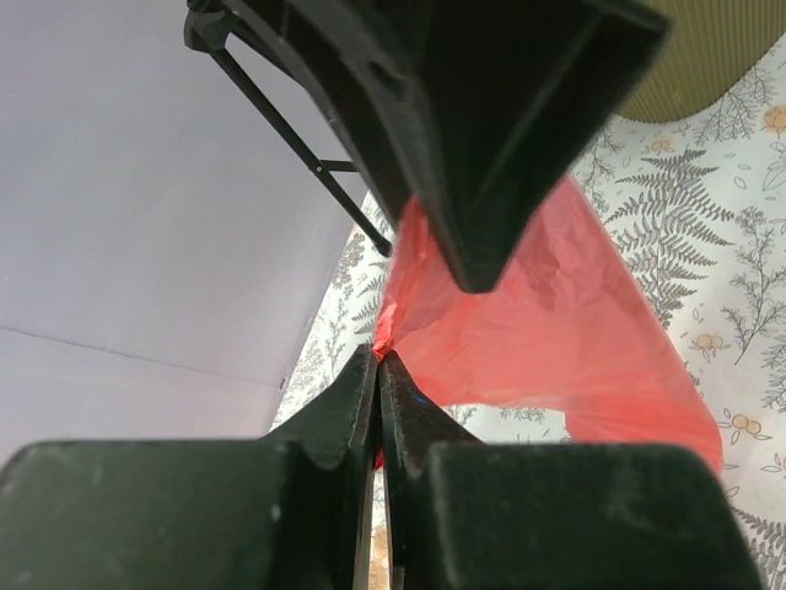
### What lateral offset do the fingertips have to make up to be aligned with the red trash bag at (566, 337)? No need to be exact. Use a full sentence.
The TCP must translate sideways to align with the red trash bag, by 0.07 metres right.

### Distance from the jaw tips to the red trash bag along the approach axis? No need to be exact. Use a full sentence.
The approach depth from the fingertips to the red trash bag is about 0.02 metres.

